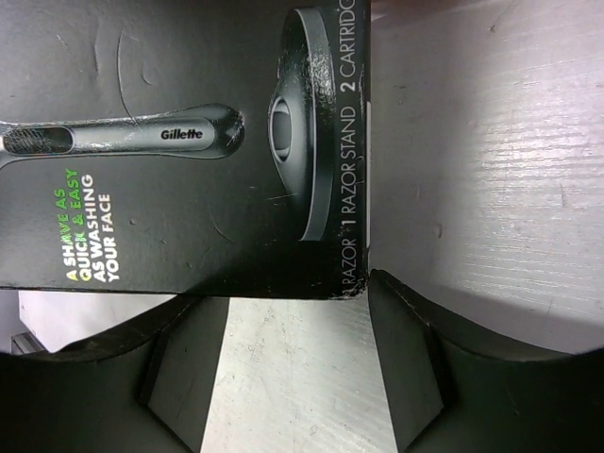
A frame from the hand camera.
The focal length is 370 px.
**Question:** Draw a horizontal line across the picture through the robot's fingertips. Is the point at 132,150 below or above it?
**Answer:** Above

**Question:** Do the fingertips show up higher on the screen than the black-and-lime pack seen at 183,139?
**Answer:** Nope

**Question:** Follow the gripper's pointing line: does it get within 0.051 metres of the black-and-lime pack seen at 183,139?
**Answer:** Nope

